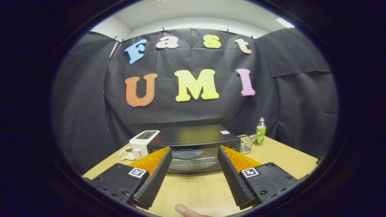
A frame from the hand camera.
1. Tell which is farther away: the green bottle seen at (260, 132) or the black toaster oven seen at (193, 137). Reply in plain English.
Of the pair the green bottle seen at (260, 132) and the black toaster oven seen at (193, 137), the one farther out is the green bottle.
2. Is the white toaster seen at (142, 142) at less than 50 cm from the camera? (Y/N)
Y
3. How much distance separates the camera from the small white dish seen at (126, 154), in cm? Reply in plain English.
Relative to the camera, the small white dish seen at (126, 154) sits at a depth of 42.0 cm.
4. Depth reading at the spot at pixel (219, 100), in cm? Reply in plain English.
In camera coordinates, the spot at pixel (219, 100) has a depth of 77.7 cm.
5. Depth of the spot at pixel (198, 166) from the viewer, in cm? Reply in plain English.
The camera sees the spot at pixel (198, 166) at a depth of 32.1 cm.
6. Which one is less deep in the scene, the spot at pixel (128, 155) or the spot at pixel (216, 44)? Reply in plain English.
For the spot at pixel (128, 155) versus the spot at pixel (216, 44), closer to the camera is the spot at pixel (128, 155).
